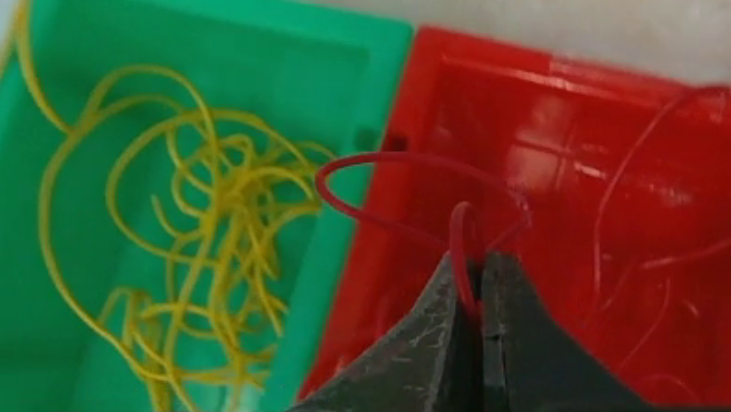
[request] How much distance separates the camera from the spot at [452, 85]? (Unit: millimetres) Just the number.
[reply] 219
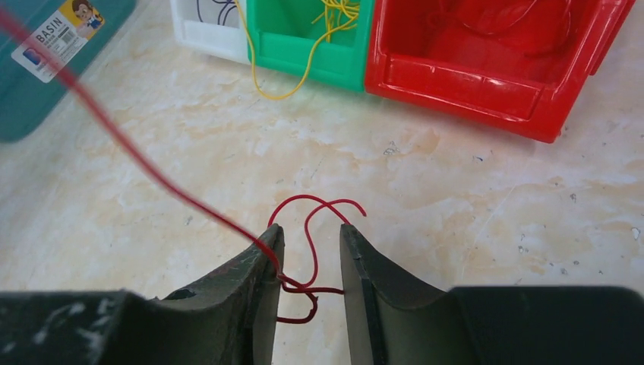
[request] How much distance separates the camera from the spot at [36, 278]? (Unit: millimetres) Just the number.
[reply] 305
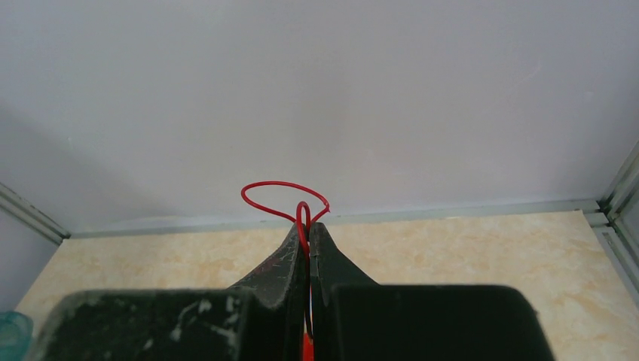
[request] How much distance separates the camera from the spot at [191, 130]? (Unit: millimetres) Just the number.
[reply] 545
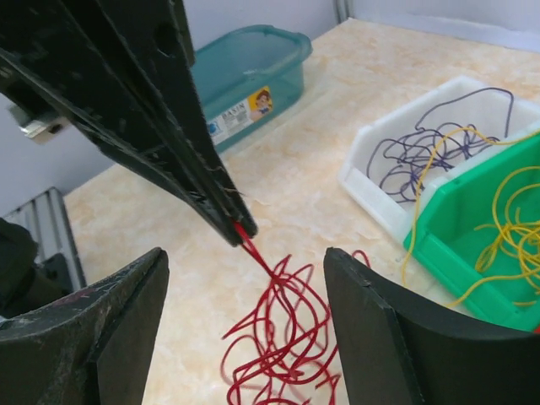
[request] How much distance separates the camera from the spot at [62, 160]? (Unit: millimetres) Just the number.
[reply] 682
